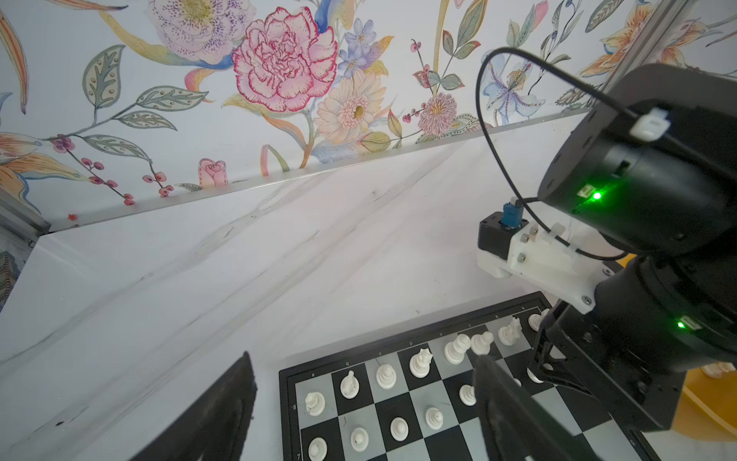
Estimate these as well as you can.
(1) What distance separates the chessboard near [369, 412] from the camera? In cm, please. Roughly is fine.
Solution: Approximately 24 cm
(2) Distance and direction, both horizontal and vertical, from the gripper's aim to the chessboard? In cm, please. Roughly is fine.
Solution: Right by 1 cm, down by 17 cm
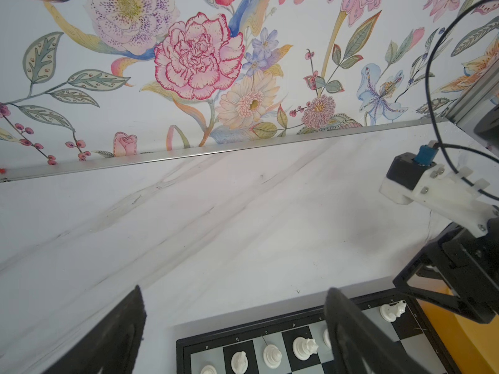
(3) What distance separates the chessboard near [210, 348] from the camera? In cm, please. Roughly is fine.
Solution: Approximately 24 cm
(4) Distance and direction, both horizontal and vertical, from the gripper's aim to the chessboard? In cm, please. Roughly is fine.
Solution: Left by 3 cm, down by 18 cm
